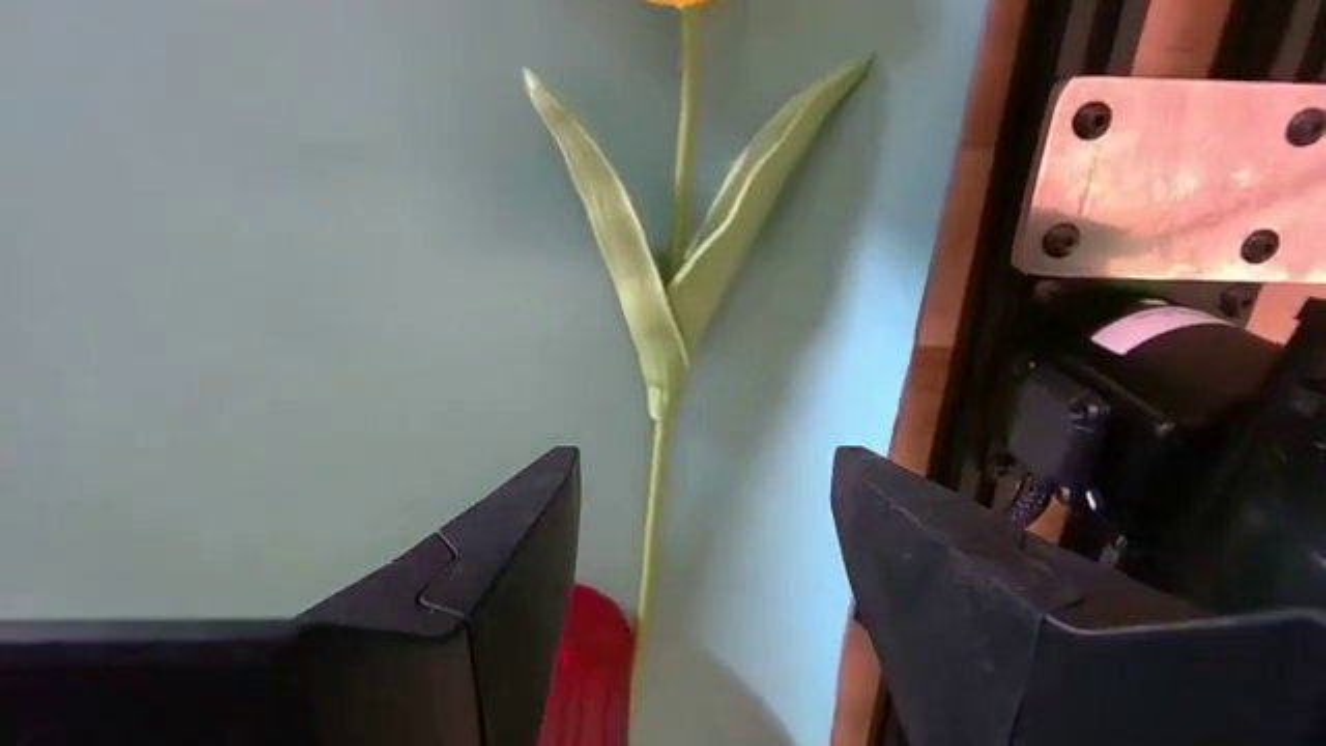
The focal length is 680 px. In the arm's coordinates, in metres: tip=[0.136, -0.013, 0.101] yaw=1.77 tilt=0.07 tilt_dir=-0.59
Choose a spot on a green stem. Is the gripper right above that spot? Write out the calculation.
Green stem: at (684, 185)
Spot straight below the gripper: (713, 296)
Gap right in the picture ≈ -0.009 m
Gap up in the picture ≈ 0.031 m
Picture right, in the arm's axes = (cos(yaw), sin(yaw)) = (cos(1.77), sin(1.77)) = (-0.198, 0.980)
Picture up, in the arm's axes = (-sin(yaw), cos(yaw)) = (-0.980, -0.198)
Move = gap right * picture right + gap up * picture up = -0.009 * (-0.198, 0.980) + 0.031 * (-0.980, -0.198) = (-0.029, -0.015) m
Target = tip + move = (0.136, -0.013) + (-0.029, -0.015) = (0.107, -0.028) m
Distance to move = sqrt((-0.029)^2 + (-0.015)^2) = 0.033 m
Lined up (within 0.02 m)? 0.033 >= 0.02, so no
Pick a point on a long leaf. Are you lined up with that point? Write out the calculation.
Long leaf: at (771, 156)
Spot straight below the gripper: (713, 296)
Gap right in the picture ≈ 0.014 m
Gap up in the picture ≈ 0.040 m
Picture right, in the arm's axes = (cos(yaw), sin(yaw)) = (cos(1.77), sin(1.77)) = (-0.198, 0.980)
Picture up, in the arm's axes = (-sin(yaw), cos(yaw)) = (-0.980, -0.198)
Move = gap right * picture right + gap up * picture up = 0.014 * (-0.198, 0.980) + 0.040 * (-0.980, -0.198) = (-0.042, 0.006) m
Target = tip + move = (0.136, -0.013) + (-0.042, 0.006) = (0.094, -0.007) m
Distance to move = sqrt((-0.042)^2 + 0.006^2) = 0.042 m
Lined up (within 0.02 m)? 0.042 >= 0.02, so no
